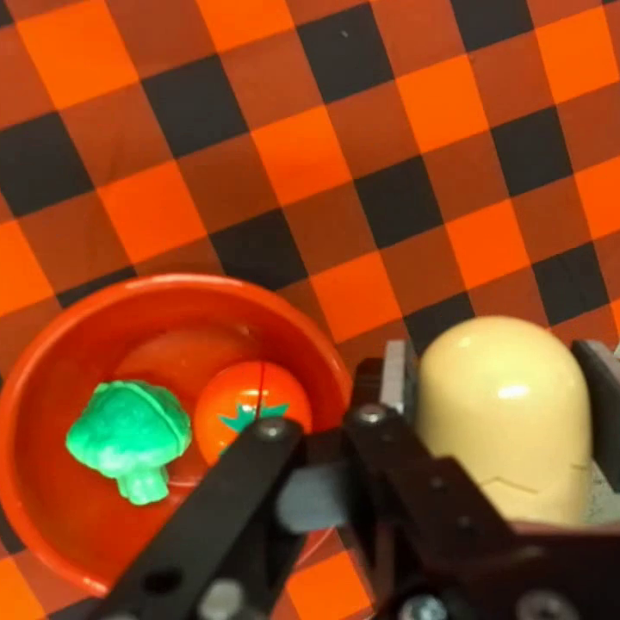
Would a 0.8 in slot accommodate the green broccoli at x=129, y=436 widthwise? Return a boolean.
false
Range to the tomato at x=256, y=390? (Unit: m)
0.305 m
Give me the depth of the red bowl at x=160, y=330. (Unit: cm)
32.6 cm
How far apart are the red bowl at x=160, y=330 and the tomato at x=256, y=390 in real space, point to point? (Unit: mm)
64 mm
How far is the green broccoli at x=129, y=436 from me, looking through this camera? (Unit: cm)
29.1 cm
